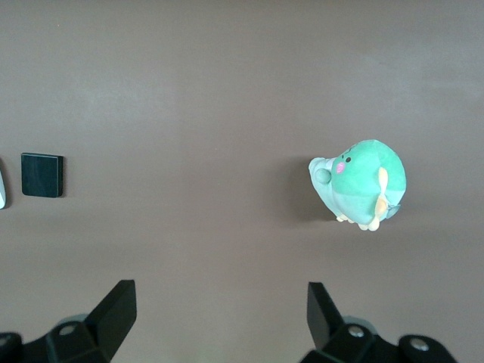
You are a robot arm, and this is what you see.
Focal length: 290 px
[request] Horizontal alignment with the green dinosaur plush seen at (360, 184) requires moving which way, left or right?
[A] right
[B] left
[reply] [A] right
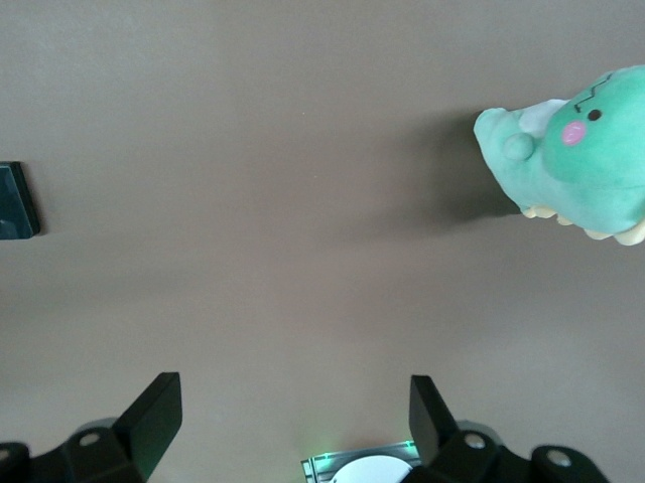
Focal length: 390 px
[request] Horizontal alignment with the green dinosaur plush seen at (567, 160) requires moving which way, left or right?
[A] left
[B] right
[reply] [B] right
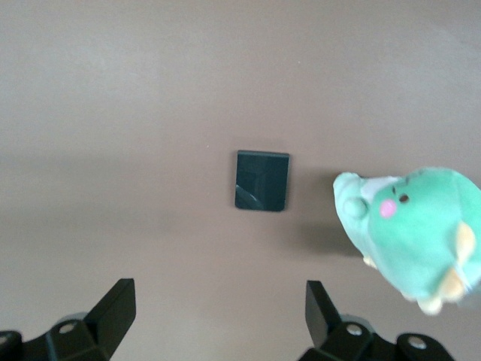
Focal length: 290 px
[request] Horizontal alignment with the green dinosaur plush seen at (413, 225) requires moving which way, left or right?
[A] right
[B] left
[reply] [A] right
